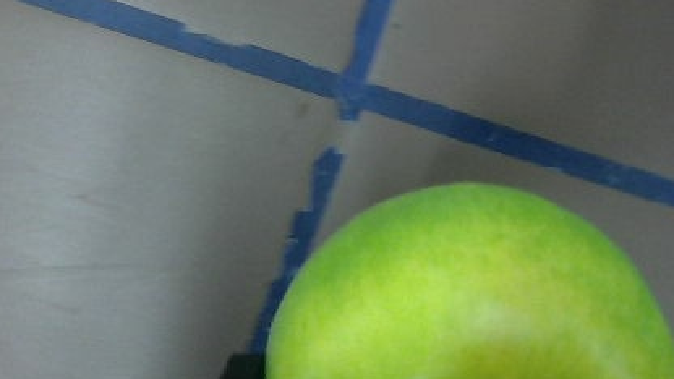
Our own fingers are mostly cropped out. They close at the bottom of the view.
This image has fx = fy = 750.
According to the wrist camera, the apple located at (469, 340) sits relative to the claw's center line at 1.0 in up.
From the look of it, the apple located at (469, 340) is 4.5 in from the camera.
